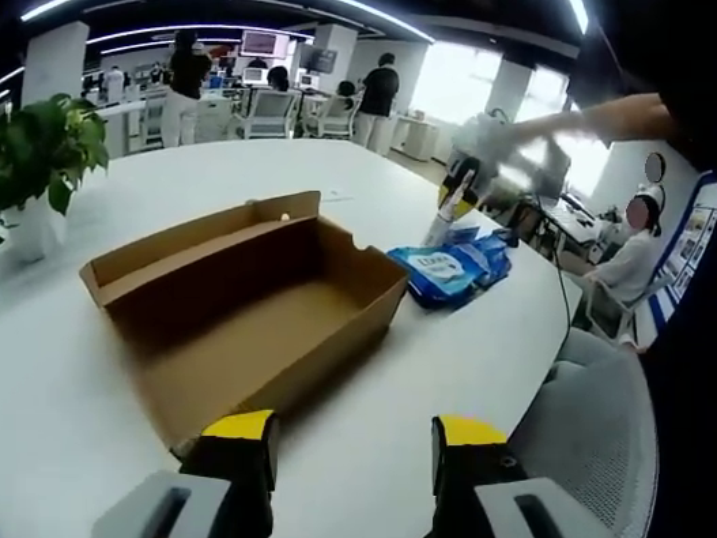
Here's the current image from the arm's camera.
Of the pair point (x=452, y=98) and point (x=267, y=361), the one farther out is point (x=452, y=98).
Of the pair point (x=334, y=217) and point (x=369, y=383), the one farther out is point (x=334, y=217).
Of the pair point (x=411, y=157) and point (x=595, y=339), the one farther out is point (x=411, y=157).
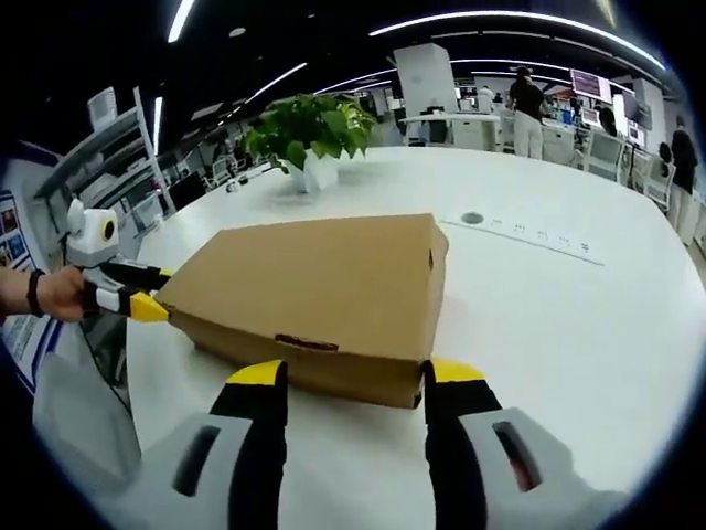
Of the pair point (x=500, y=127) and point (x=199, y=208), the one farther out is point (x=500, y=127).
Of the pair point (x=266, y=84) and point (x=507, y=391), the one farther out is point (x=266, y=84).
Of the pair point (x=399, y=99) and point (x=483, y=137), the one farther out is point (x=399, y=99).
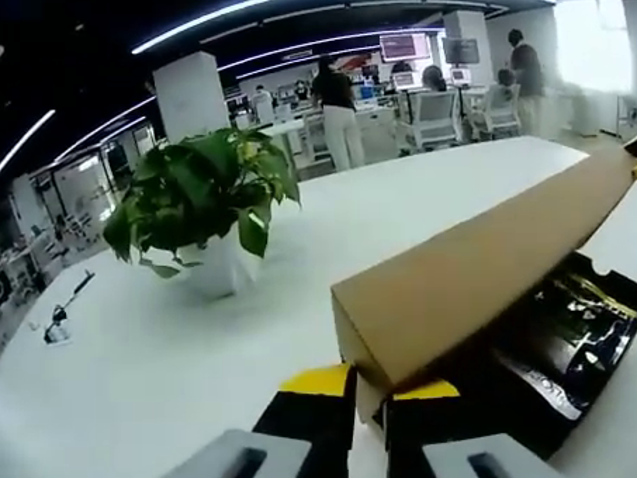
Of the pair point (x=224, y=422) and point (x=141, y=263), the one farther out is point (x=141, y=263).
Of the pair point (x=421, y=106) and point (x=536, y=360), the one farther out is point (x=421, y=106).
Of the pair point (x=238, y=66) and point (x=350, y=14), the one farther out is point (x=238, y=66).
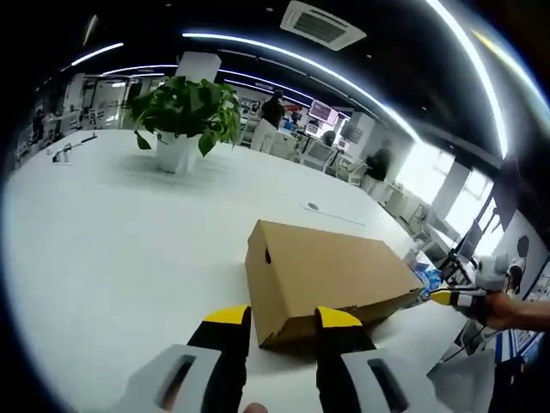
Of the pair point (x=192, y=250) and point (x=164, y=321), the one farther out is point (x=192, y=250).
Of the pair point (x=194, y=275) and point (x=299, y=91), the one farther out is point (x=299, y=91).
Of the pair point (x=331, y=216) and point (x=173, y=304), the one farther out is point (x=331, y=216).
